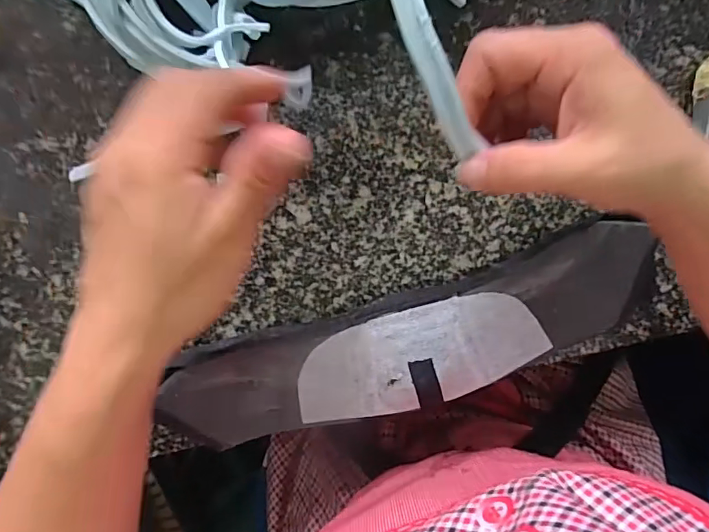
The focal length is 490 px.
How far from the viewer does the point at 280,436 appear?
1.530 feet

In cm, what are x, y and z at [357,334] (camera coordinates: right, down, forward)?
(0.2, 4.1, 29.4)

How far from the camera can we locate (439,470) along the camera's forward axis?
289 mm

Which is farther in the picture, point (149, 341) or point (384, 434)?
point (384, 434)

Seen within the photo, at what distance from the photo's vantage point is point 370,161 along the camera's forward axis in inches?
11.97

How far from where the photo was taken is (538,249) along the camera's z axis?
297mm

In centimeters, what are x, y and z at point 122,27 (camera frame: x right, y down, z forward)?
(-11.4, -11.7, 24.9)

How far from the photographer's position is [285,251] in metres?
0.31

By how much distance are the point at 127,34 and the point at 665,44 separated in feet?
1.01

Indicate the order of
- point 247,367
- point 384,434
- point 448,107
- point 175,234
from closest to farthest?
point 175,234 < point 448,107 < point 247,367 < point 384,434

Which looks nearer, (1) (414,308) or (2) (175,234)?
(2) (175,234)

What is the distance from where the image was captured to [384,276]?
12.11 inches

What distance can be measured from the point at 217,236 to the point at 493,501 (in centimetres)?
15.9

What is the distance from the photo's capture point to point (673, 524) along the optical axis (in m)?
0.20

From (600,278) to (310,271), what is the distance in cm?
18.0

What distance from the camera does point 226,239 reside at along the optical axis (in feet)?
0.57

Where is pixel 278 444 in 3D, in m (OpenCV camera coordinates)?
(-0.072, 0.168, 0.464)

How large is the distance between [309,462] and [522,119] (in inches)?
13.13

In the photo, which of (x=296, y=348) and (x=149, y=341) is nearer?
(x=149, y=341)

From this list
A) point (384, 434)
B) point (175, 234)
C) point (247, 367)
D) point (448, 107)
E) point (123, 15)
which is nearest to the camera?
point (175, 234)

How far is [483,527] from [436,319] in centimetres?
11.4

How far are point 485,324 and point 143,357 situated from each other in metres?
0.19

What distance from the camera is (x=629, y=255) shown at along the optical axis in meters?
0.30
